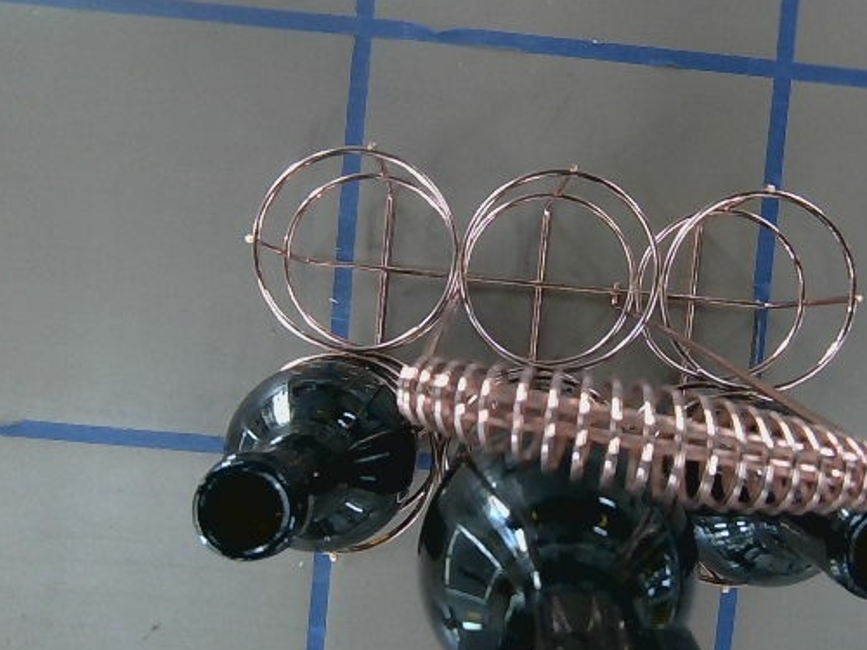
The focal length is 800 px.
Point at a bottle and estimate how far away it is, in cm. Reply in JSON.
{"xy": [316, 468], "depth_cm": 23.1}
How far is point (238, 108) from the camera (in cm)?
44.2
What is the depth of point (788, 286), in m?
0.459
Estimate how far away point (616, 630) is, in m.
0.139
